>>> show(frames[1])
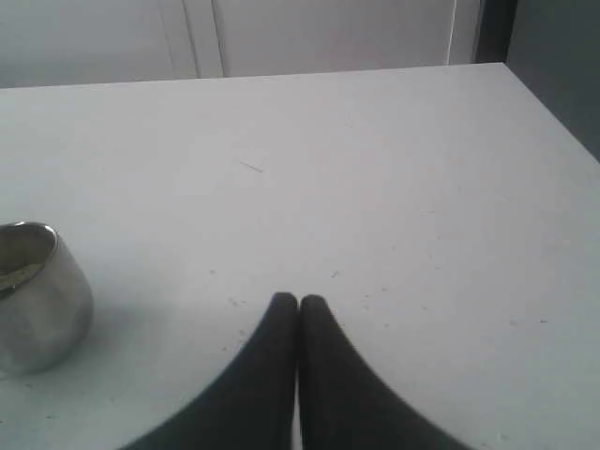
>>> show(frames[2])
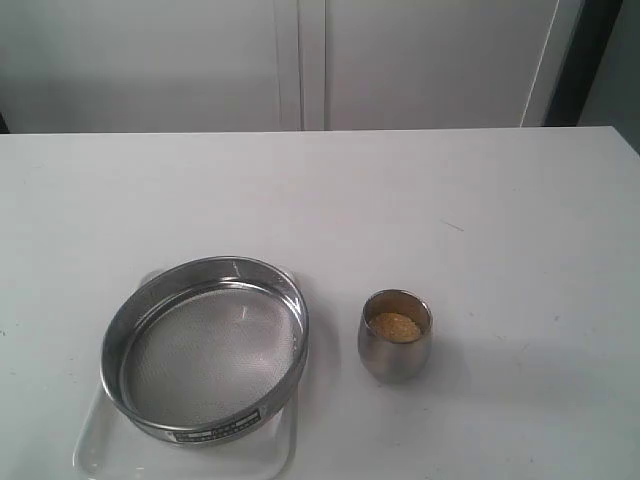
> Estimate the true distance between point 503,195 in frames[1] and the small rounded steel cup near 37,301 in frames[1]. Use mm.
~382 mm.
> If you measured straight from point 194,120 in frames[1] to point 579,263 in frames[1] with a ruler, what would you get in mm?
~461 mm.
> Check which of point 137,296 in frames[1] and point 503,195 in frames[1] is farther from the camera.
Point 503,195 in frames[1].
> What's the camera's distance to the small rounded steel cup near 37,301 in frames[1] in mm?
~287 mm.
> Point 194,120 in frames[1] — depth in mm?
~610 mm.
